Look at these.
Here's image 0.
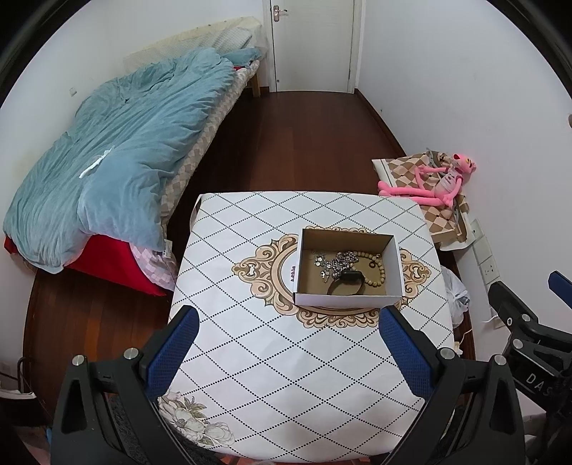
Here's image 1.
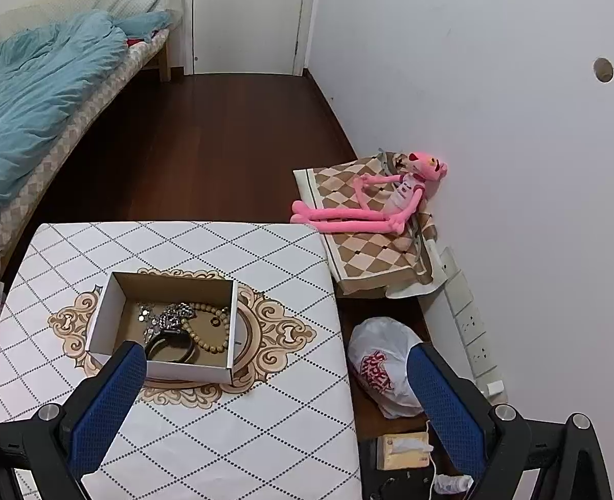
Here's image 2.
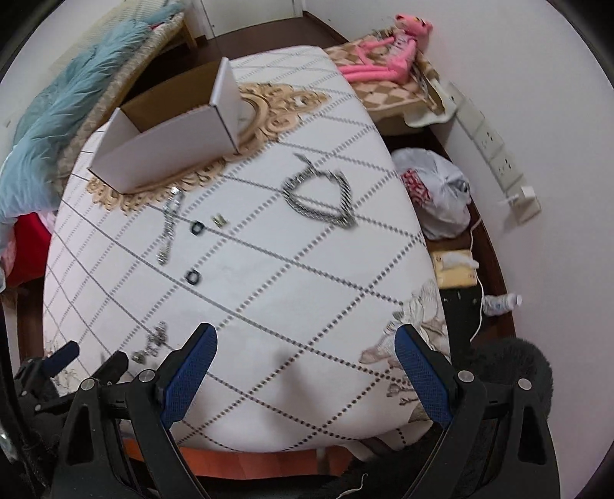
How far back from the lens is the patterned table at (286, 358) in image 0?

Roughly 33.3 centimeters.

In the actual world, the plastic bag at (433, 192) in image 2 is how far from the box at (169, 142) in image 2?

Approximately 52.9 centimeters.

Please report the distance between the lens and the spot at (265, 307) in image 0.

About 38.3 centimeters.

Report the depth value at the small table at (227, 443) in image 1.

Around 32.3 centimeters.

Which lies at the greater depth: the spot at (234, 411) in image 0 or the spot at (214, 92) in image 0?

The spot at (214, 92) in image 0 is deeper.

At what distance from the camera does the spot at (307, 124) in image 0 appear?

I'd say 156.1 centimeters.

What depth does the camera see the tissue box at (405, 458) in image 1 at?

I'd say 63.6 centimeters.

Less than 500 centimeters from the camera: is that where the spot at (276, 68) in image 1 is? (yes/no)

yes

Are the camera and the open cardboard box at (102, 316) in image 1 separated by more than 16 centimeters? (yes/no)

yes

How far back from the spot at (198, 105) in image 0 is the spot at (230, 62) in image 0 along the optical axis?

The gap is 39.1 centimeters.

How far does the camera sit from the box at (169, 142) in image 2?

Around 18.8 centimeters.

